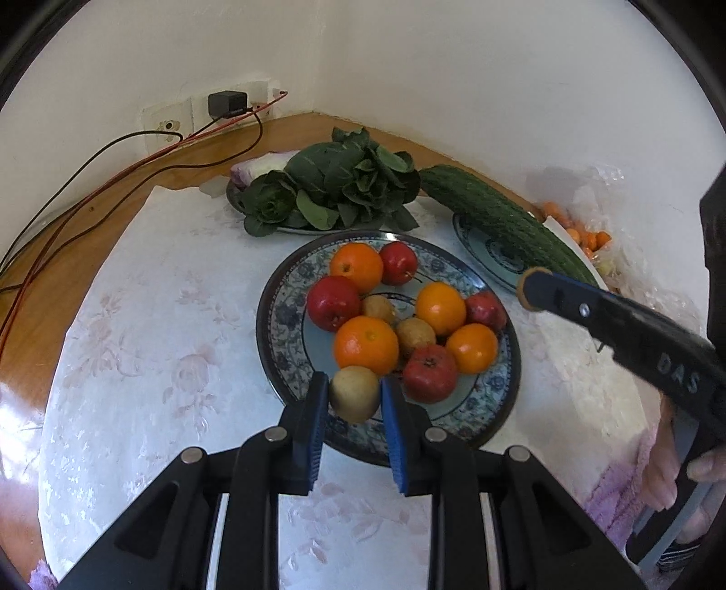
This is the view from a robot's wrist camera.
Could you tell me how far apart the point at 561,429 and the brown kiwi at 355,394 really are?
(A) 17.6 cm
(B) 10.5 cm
A
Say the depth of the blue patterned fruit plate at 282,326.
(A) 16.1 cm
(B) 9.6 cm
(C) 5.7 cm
A
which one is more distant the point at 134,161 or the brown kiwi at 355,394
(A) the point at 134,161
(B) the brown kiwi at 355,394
A
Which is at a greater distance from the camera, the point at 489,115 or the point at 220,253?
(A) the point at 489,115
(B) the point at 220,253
A
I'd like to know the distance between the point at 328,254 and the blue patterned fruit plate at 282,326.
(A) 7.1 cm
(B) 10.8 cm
A
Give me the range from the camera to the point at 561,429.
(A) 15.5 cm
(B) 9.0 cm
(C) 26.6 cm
A
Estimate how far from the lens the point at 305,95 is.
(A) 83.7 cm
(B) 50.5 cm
B
